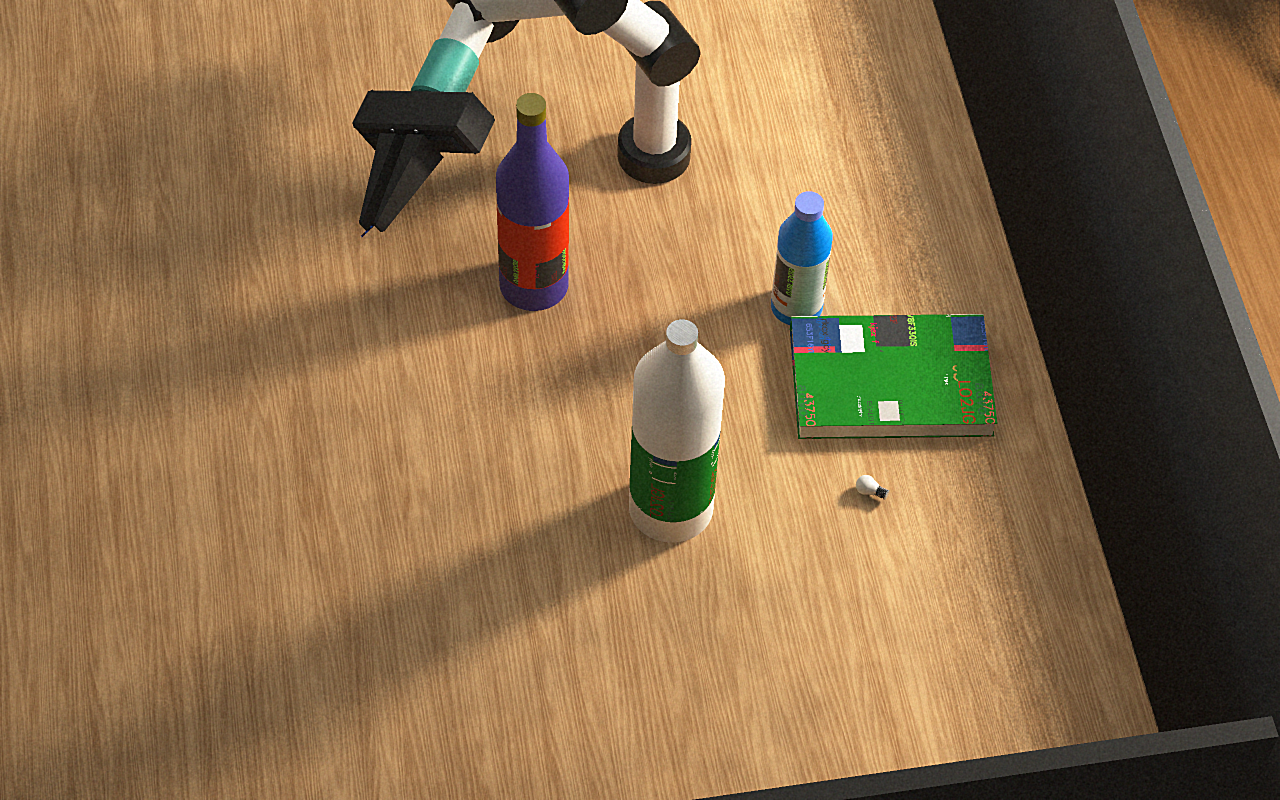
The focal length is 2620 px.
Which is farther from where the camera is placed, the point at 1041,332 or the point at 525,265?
the point at 1041,332

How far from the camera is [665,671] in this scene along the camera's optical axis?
261.6cm

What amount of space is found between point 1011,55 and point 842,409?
0.732 meters

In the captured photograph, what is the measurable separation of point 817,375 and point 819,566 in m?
0.222

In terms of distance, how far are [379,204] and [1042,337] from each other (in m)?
0.940

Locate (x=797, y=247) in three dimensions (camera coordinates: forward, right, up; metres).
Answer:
(2.749, 0.165, 0.160)

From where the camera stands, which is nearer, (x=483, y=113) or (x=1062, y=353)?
(x=483, y=113)

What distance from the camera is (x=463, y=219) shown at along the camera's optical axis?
2928mm

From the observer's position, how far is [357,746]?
256.1 cm

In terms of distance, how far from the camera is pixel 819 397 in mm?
2775

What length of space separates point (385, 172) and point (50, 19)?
1.739 feet

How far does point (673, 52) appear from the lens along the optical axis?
9.153 feet

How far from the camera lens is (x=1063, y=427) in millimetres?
2791

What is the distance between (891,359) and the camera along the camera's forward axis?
2804 millimetres

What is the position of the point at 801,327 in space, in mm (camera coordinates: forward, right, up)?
(2825, 174, 78)

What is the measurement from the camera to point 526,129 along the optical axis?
2.643 metres

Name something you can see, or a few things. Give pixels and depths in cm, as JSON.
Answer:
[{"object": "bottle", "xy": [802, 260], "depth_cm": 275.8}, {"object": "bulb", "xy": [870, 487], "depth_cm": 272.3}]
